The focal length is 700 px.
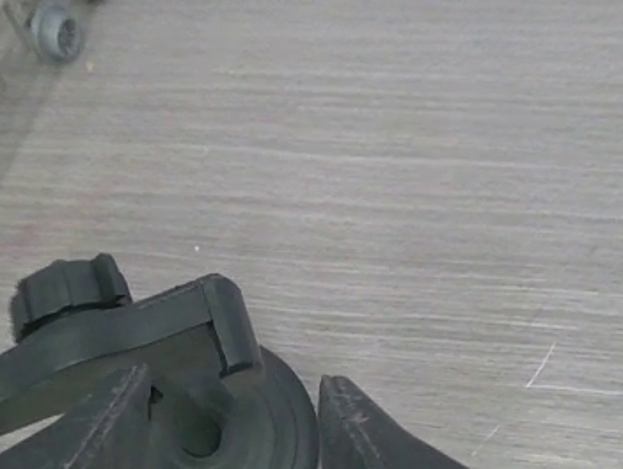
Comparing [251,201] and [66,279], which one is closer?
[66,279]

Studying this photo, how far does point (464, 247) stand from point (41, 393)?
277mm

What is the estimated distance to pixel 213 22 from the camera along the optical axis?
1.505ft

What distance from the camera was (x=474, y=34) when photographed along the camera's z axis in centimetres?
44.7

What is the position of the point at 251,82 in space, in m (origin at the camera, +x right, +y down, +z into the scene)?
(-0.038, -0.092, 0.436)

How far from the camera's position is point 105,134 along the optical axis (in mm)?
423

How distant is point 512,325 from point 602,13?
0.697ft

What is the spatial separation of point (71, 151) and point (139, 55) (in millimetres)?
79

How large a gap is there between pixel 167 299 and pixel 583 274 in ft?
0.930

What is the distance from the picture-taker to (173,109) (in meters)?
0.429

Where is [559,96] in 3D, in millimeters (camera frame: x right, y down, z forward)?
(142, -78, 425)

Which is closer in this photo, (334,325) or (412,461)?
(412,461)

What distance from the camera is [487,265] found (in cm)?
37.8

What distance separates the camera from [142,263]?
383 millimetres

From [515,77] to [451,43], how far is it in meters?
0.044

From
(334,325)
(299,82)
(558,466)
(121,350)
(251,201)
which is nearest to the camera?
(121,350)

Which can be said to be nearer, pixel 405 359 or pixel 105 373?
pixel 105 373

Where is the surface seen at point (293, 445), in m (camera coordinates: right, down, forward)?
(-0.009, 0.100, 0.325)

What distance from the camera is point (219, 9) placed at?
18.24 inches

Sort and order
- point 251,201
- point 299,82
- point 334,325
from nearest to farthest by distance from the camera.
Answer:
point 334,325
point 251,201
point 299,82

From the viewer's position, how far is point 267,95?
0.432 m

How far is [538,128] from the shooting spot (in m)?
0.415

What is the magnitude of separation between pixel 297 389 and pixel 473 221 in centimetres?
13.5
